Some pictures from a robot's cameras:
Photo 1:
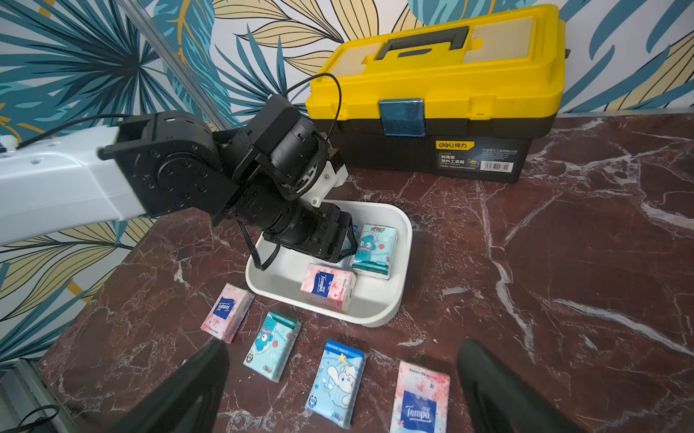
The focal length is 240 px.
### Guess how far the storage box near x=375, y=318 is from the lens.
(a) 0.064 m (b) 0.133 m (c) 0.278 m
(c)

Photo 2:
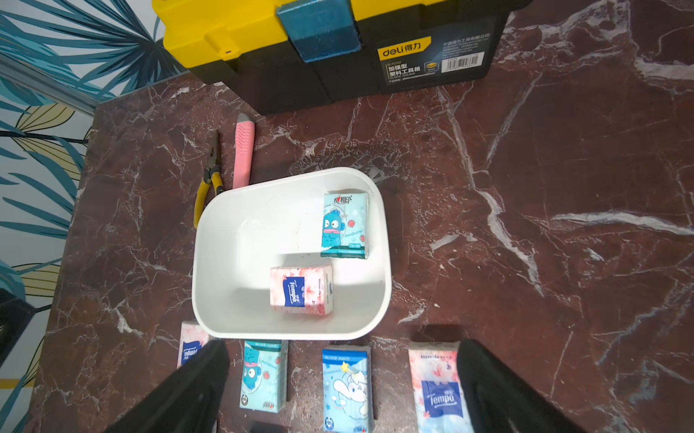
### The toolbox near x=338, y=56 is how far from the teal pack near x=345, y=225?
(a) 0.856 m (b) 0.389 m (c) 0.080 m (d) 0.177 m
(d)

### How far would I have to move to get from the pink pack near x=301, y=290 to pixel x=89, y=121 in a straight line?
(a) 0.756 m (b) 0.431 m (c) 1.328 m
(a)

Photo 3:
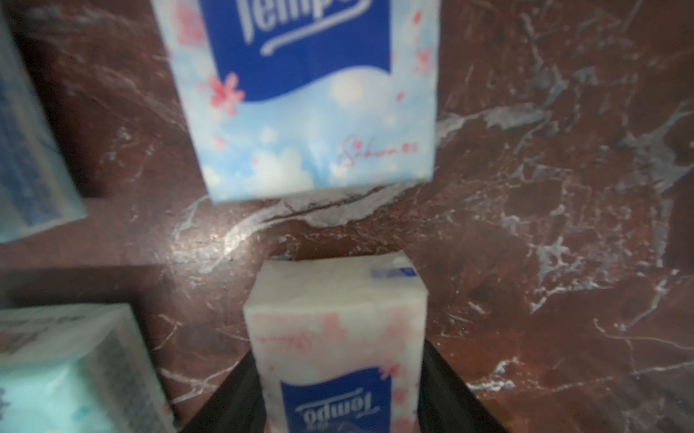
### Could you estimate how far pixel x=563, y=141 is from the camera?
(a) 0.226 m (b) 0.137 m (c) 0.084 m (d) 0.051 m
(c)

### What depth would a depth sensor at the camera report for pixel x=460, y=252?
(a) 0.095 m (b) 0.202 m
(a)

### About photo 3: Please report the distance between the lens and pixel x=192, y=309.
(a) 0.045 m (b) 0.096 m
(b)

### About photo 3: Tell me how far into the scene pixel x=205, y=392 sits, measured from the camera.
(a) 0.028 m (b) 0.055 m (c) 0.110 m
(c)

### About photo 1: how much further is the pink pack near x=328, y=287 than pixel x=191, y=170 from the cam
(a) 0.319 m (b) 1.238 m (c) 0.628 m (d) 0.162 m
(d)

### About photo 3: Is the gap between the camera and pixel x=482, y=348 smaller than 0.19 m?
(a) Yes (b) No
(a)

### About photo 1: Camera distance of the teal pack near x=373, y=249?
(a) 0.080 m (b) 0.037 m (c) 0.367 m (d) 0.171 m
(c)

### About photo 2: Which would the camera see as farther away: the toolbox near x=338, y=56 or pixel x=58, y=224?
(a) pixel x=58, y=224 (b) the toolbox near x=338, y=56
(a)

